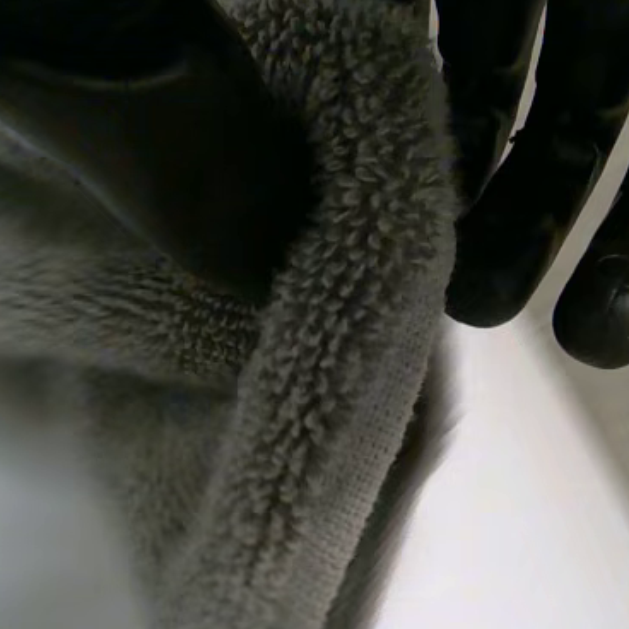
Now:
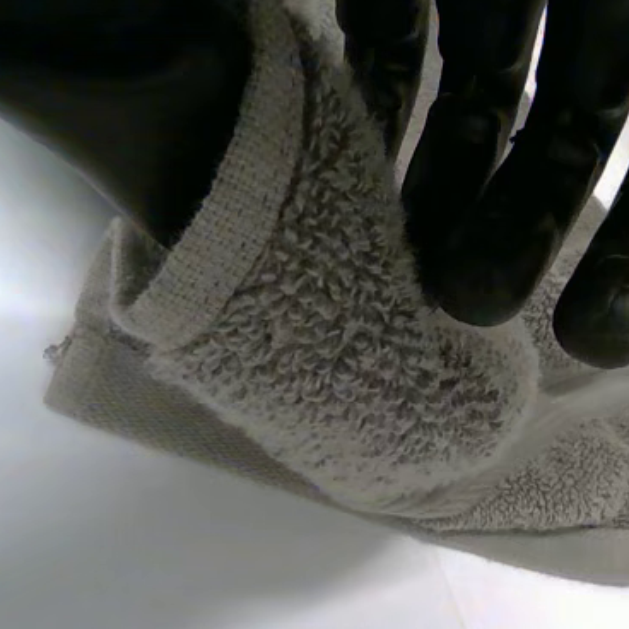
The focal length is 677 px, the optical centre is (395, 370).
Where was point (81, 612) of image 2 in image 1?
out of view
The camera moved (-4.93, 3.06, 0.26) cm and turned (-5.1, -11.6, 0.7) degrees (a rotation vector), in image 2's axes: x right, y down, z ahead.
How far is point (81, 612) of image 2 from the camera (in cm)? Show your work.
Match in image 1: out of view, so can't triangulate
Estimated depth ~ 13.0 cm
